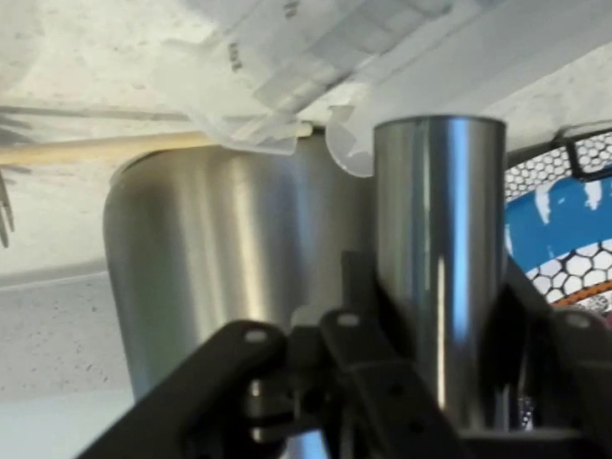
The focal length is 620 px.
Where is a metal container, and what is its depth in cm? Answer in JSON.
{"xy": [440, 251], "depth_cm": 13.2}
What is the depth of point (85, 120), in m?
0.229
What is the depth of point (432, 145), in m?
0.133
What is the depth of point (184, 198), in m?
0.258
